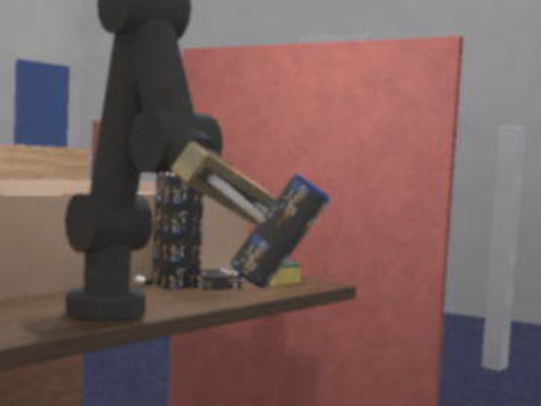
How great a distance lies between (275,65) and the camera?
85.98 inches

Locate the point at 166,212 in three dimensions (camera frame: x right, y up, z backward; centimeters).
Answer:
(-19.0, -1.8, -144.3)

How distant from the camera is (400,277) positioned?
1.925m

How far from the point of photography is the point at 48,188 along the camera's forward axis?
1804 mm

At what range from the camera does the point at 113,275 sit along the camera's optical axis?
1.191 meters

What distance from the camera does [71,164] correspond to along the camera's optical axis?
2.145 metres

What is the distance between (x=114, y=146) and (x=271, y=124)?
3.545 ft

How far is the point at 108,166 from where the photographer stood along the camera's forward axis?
116.0 centimetres

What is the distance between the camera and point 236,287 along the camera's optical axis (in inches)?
58.49

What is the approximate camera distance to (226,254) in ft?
5.508

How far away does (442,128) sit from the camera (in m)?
1.841

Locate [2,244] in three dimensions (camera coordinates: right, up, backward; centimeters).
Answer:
(-43.3, -6.7, -130.3)

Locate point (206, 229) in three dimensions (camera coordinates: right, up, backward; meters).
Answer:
(-0.132, -0.055, -1.631)

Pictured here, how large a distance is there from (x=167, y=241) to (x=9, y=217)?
27.6 cm
